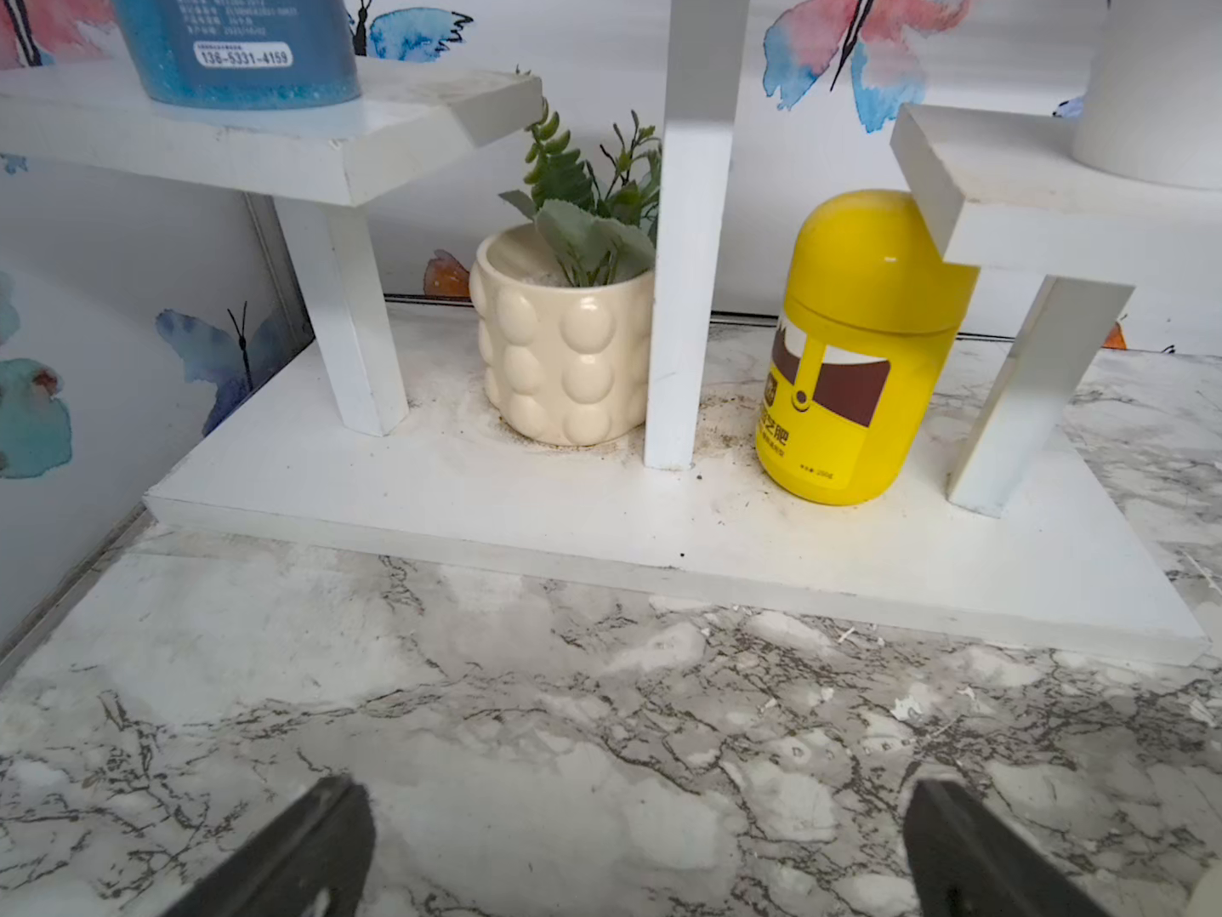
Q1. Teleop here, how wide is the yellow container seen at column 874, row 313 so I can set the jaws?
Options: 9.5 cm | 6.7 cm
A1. 6.7 cm

